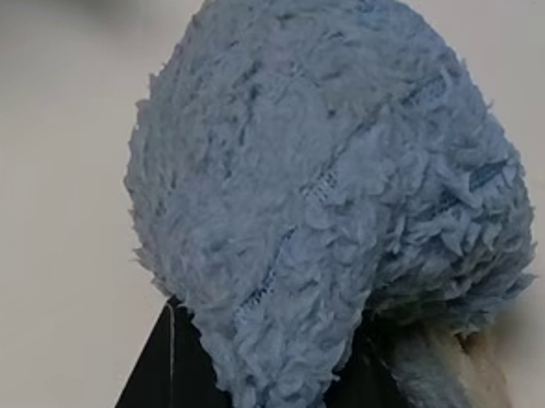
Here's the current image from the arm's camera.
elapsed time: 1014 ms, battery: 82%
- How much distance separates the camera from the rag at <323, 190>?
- About 3.6 inches.
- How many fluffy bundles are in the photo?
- There is one fluffy bundle.
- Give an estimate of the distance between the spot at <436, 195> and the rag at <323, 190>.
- About 0.6 inches.
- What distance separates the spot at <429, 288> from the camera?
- About 4.1 inches.
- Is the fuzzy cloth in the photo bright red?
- No, the fuzzy cloth is blue, not bright red.
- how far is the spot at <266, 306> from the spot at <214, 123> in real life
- About 1.1 inches.
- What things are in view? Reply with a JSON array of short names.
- ["fuzzy blue cloth", "black gripper", "pale surface"]
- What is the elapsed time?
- The elapsed time is 1014 ms.
